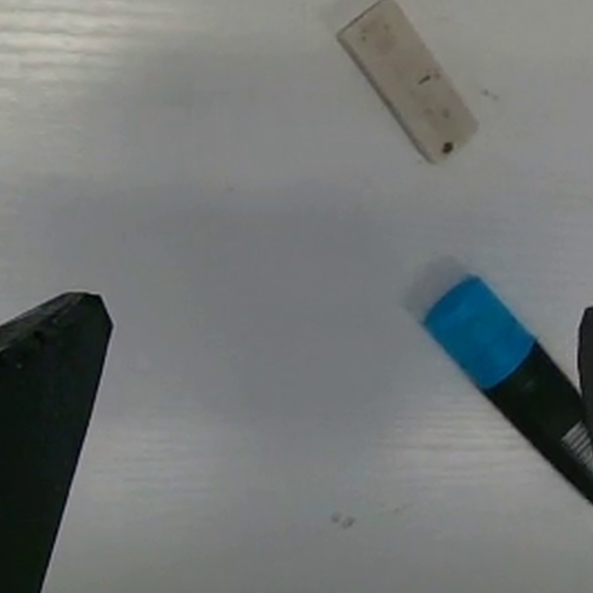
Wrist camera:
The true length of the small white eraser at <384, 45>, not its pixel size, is 53 mm.
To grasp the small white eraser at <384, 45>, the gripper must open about 21 mm.
